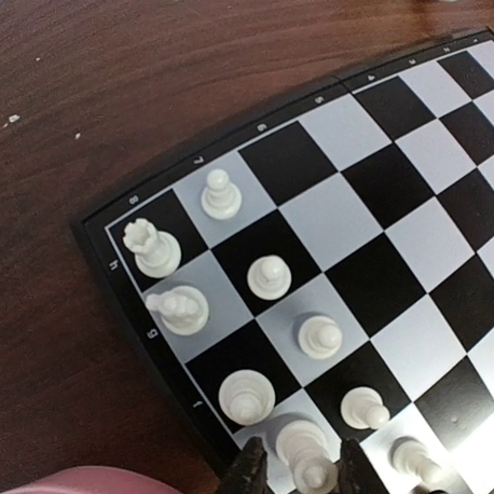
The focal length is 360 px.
Q1. Is the board at pixel (x=442, y=217) on the gripper's line, within 40 millimetres?
A1. no

Q2. to point at the pink bowl at pixel (x=87, y=490) how must the gripper move in left right and up down
Measure in mm.
A2. 74 millimetres to the left; 23 millimetres down

